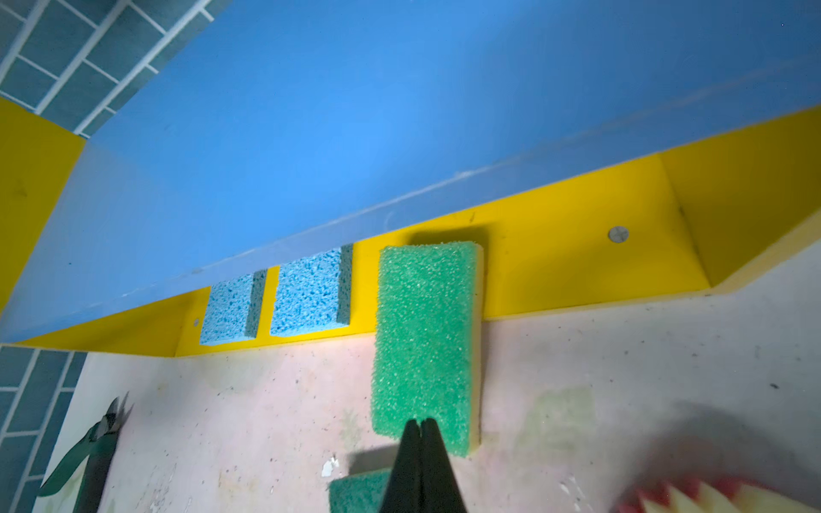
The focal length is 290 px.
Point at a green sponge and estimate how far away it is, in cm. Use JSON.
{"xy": [426, 383], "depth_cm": 17.2}
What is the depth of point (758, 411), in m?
0.129
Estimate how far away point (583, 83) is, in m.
0.059
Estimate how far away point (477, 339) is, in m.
0.175
